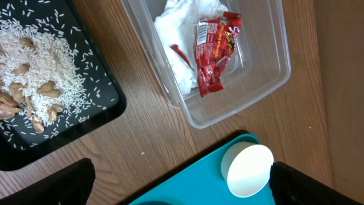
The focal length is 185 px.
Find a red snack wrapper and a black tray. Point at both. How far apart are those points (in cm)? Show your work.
Red snack wrapper: at (213, 51), depth ≈ 28.3 cm
Black tray: at (108, 105), depth ≈ 29.9 cm
Offset in the image plane ≈ 18.7 cm
Depth offset = 29.9 - 28.3 = 1.6 cm
Distance = sqrt(offset in the image plane^2 + depth offset^2) = sqrt(18.7^2 + 1.6^2) = 18.8 cm
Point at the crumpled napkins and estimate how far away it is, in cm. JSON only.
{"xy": [182, 28], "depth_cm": 28.1}
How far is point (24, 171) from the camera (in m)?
0.28
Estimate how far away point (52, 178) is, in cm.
6.8
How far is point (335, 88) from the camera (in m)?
0.46
